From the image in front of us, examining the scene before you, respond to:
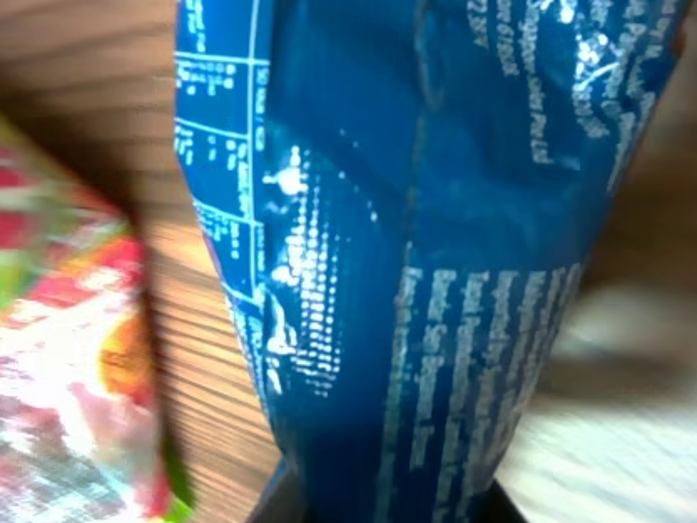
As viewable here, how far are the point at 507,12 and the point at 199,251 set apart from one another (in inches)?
3.35

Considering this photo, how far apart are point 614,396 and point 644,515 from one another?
0.083 ft

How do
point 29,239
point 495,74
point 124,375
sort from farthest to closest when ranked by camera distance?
1. point 124,375
2. point 29,239
3. point 495,74

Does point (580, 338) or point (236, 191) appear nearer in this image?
point (236, 191)

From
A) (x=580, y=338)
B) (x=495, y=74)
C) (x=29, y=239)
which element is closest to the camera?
(x=495, y=74)

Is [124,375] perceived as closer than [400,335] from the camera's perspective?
No

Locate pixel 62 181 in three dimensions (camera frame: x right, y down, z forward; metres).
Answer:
(-0.057, -0.016, 0.113)

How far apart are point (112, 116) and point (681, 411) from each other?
0.117 m

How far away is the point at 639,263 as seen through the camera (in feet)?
0.238

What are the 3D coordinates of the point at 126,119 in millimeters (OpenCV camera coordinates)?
(-44, -29, 112)

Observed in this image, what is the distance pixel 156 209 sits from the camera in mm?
119

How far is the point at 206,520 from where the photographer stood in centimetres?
17.5

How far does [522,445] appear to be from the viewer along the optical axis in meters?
0.097

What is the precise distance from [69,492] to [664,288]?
0.140 m

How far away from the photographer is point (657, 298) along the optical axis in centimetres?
7.3

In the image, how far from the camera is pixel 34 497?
133 mm

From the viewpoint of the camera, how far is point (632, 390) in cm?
8.2

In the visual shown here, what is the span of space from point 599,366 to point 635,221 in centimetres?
2.5

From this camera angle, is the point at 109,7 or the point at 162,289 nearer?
the point at 109,7

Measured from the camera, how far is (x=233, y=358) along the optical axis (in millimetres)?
129

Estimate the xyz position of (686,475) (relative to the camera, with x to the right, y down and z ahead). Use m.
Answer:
(0.054, 0.034, 0.083)

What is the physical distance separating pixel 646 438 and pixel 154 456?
12.2 centimetres

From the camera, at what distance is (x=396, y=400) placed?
0.056 metres
